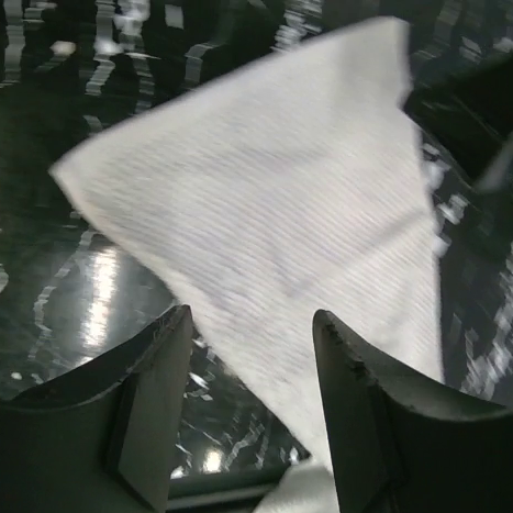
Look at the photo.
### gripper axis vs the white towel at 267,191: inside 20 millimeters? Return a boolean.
False

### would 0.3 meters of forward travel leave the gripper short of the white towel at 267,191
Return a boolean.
False

